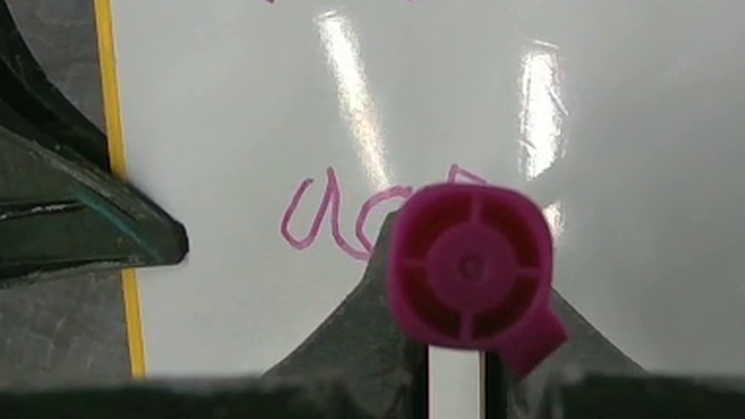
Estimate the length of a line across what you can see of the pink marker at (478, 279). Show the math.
Physical size ≈ 1.4 cm
Edge pixels: (388, 279), (551, 279)
Size in pixels = 551 - 388 = 163 px
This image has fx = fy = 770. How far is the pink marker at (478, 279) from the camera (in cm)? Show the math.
Depth = focal length × physical size / size in pixels = 770 × 1.4 / 163 = 6.6 cm
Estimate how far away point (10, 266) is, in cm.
25.8
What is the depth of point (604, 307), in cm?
20.0
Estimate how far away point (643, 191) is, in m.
0.19
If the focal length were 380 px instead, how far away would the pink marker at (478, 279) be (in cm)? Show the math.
Depth = focal length × physical size / size in pixels = 380 × 1.4 / 163 = 3.3 cm
